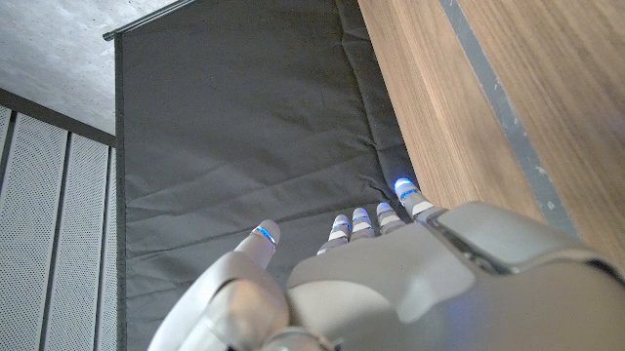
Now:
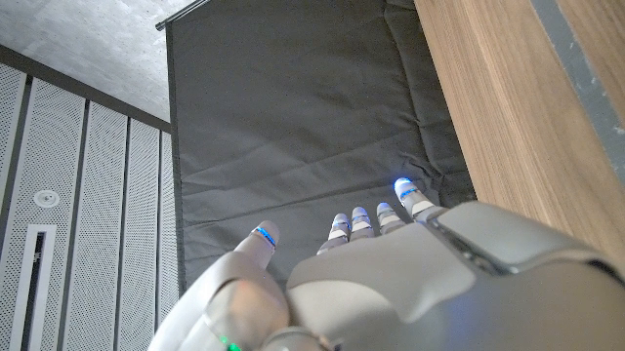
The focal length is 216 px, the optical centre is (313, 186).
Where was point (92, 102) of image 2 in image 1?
[20, 114]
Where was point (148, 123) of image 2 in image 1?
[95, 138]
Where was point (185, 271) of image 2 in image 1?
[126, 311]
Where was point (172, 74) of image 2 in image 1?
[120, 88]
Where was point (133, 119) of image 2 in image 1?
[75, 134]
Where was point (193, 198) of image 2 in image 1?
[139, 225]
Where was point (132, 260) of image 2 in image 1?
[62, 299]
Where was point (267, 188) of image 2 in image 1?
[224, 213]
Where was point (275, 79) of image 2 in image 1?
[235, 98]
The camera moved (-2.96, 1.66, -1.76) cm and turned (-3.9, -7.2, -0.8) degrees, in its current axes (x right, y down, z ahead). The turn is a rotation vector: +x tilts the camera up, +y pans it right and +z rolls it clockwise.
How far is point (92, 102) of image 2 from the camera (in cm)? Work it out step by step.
Match in image 1: (20, 114)
Lens distortion: small, but non-square pixels can throw off triangulation
Depth ≈ 115.9 cm
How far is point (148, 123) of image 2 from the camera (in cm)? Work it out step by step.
Match in image 1: (95, 138)
Lens distortion: small
Corrected for the turn = (95, 138) rotated by (3.9, 7.2, 0.8) degrees = (142, 126)
Shift in x = 142 - 148 = -6 px, too small to triangulate
Depth ≈ 144.1 cm
